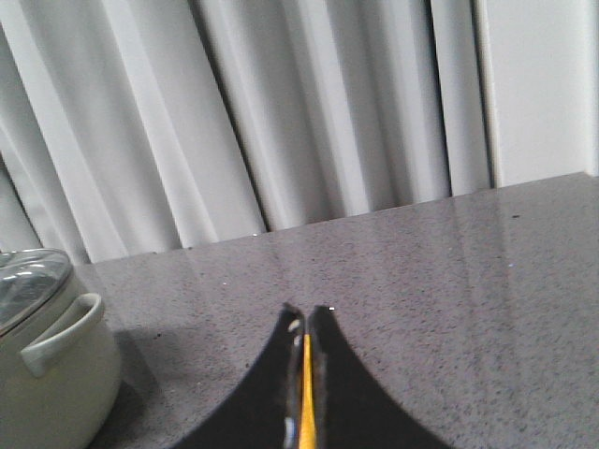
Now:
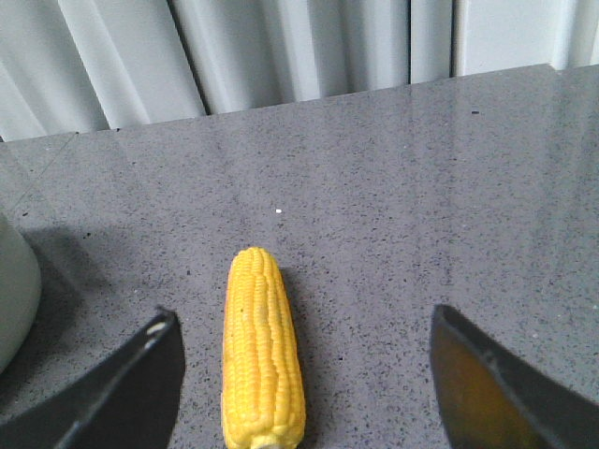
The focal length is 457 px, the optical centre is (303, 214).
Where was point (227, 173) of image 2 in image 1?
[284, 278]
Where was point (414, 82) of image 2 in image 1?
[455, 195]
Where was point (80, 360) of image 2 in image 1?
[145, 446]
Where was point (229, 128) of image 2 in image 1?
[287, 241]
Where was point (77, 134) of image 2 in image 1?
[154, 253]
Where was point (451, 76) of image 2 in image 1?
[491, 188]
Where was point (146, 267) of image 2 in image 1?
[209, 361]
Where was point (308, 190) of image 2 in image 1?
[358, 289]
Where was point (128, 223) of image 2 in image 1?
[195, 324]
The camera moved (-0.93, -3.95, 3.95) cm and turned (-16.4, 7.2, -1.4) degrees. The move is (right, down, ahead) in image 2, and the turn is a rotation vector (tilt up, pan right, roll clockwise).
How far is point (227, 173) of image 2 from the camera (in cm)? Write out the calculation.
Same point in image 1: (284, 278)
Lens distortion: small
With the camera's turn undone = (284, 278) rotated by (16.4, -7.2, 1.4) degrees = (225, 145)
Disparity in y = 145 - 173 = -28 px
Pixels from centre = 145 - 214 = -69 px
Depth = (focal length * move down - pixels from centre * move ahead) / disparity = (457 * (-3.95) - (-69) * 3.95) / (-28) = (-1805.15 - (-272.55)) / (-28) = -1532.6 / (-28) = 54.7 cm
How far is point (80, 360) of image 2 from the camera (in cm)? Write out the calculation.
Same point in image 1: (145, 446)
Lens distortion: small
With the camera's turn undone = (145, 446) rotated by (16.4, -7.2, 1.4) degrees = (92, 302)
Disparity in y = 302 - 360 = -58 px
Pixels from centre = 302 - 214 = 88 px
Depth = (focal length * move down - pixels from centre * move ahead) / disparity = (457 * (-3.95) - 88 * 3.95) / (-58) = (-1805.15 - 347.6) / (-58) = -2152.75 / (-58) = 37.1 cm
